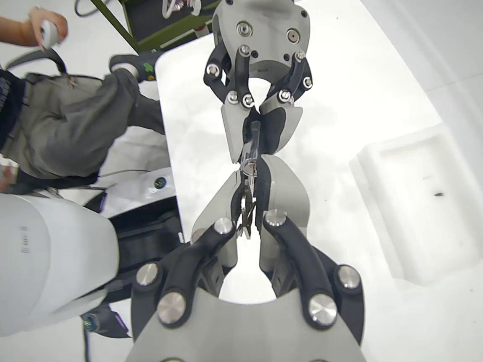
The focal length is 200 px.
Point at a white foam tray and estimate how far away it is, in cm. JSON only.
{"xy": [430, 213], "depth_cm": 34.6}
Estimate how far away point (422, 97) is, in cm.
40.9
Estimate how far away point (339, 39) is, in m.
0.479
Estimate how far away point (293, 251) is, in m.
0.074
